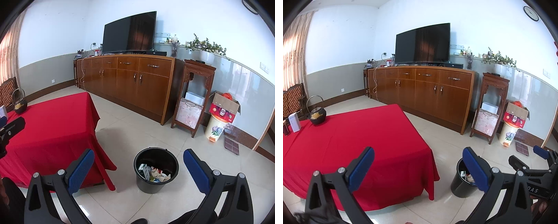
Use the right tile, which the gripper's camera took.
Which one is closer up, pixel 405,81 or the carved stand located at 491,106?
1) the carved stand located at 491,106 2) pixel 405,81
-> 1
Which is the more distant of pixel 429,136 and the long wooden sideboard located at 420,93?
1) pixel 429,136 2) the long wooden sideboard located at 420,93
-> 2
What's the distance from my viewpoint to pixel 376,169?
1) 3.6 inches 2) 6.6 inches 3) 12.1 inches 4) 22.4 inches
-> 3
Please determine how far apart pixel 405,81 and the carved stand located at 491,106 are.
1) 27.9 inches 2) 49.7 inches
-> 2
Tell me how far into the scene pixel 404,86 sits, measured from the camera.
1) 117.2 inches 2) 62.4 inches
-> 2
